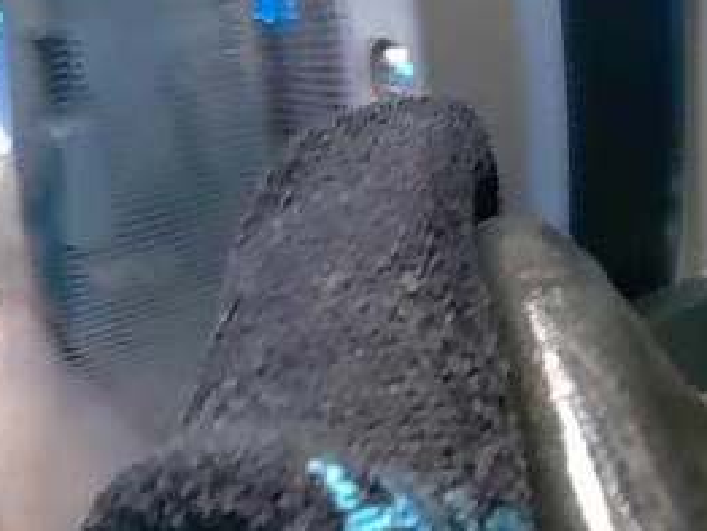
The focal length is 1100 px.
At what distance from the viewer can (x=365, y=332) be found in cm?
6.3

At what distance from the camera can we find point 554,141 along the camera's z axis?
15.7cm

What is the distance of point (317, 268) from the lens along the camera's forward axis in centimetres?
7.0

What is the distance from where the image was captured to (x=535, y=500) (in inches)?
2.33

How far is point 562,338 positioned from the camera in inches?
2.67

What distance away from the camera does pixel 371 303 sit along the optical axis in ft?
0.215

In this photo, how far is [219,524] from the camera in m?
0.059

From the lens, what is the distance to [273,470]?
57 mm

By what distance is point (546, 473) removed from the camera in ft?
0.196
